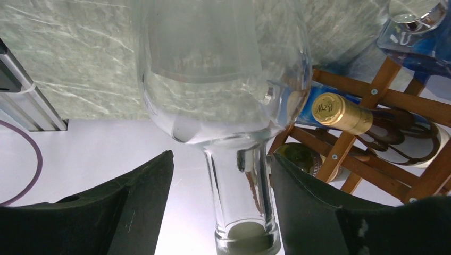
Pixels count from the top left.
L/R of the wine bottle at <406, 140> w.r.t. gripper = right
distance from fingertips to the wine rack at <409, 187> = 25.6 centimetres
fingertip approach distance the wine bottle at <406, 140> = 8.5 centimetres
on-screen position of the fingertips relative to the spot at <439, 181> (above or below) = above
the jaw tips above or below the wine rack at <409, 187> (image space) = above
